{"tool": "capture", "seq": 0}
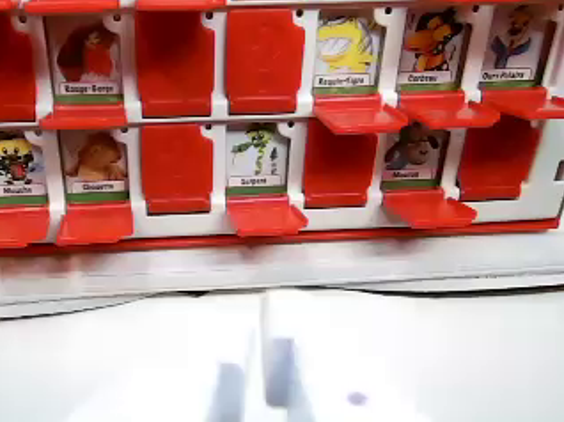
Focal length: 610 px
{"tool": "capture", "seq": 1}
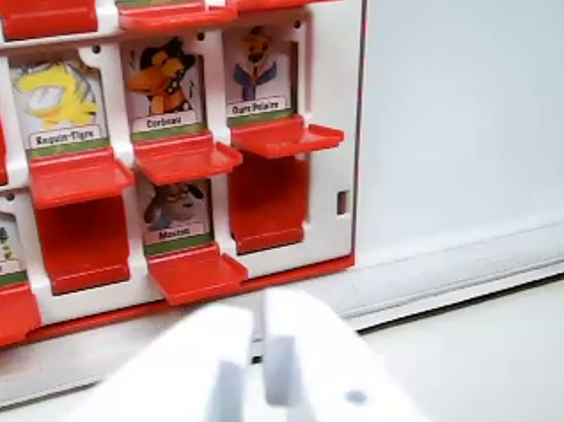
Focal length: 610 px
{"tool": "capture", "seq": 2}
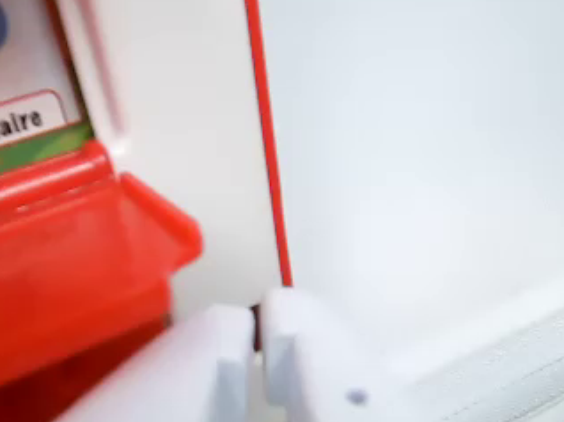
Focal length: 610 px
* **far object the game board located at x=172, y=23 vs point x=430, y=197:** point x=430, y=197
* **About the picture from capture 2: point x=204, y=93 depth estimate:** 2.9 inches
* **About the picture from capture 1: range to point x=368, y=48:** 9.0 inches
